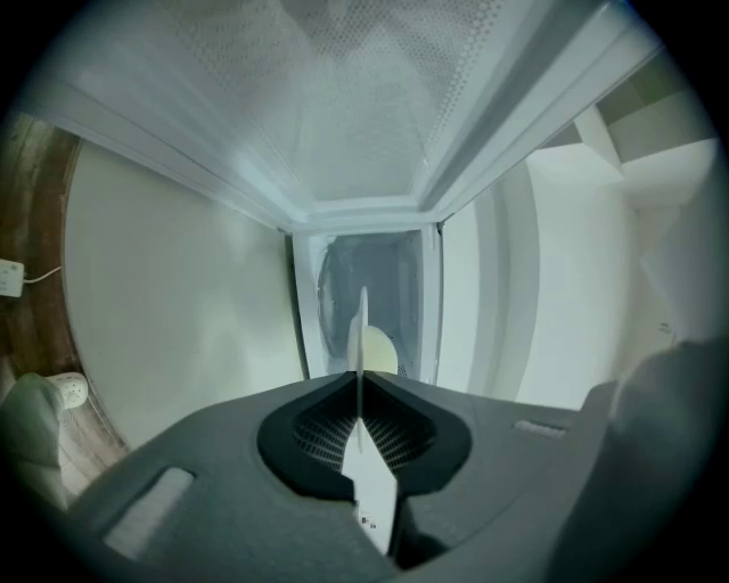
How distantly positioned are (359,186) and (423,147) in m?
0.073

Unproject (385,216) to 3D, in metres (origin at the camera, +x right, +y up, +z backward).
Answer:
(0.031, 0.093, -0.212)

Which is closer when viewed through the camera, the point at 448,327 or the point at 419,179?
the point at 419,179

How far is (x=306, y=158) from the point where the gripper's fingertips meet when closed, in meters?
0.161

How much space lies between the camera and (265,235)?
22.1cm

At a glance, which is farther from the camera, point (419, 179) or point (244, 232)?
point (244, 232)

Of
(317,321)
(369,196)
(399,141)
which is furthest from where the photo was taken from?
(317,321)

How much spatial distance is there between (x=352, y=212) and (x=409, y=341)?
0.347 meters

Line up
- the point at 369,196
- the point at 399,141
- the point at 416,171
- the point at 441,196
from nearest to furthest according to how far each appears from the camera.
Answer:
the point at 399,141 < the point at 416,171 < the point at 441,196 < the point at 369,196

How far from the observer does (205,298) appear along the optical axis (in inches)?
5.02

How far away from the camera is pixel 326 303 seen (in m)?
0.329

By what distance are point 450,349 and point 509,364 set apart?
0.290 meters

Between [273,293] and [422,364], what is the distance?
0.899 feet

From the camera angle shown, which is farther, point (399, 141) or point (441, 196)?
point (441, 196)

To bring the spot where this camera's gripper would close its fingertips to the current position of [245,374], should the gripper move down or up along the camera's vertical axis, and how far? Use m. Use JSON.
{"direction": "down", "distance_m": 0.048}

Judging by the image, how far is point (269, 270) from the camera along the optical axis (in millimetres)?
233

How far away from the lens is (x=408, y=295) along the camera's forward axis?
1.494ft

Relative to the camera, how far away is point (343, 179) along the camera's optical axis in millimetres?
143

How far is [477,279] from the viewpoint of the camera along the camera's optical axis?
58.9 centimetres

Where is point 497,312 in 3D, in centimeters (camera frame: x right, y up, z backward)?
(56.4, -10.1, -60.3)

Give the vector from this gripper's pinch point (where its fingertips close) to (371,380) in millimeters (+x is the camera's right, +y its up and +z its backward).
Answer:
(-2, -2, 16)

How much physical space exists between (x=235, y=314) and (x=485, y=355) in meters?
0.873

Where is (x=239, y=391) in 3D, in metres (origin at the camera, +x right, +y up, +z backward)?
(-0.137, -0.116, -0.153)

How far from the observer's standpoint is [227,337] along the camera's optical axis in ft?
0.491

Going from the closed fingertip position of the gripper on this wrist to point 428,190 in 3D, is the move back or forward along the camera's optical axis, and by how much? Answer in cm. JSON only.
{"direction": "forward", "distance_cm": 4.5}

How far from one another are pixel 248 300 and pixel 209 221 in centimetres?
10.1

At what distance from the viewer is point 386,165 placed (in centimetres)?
12.4
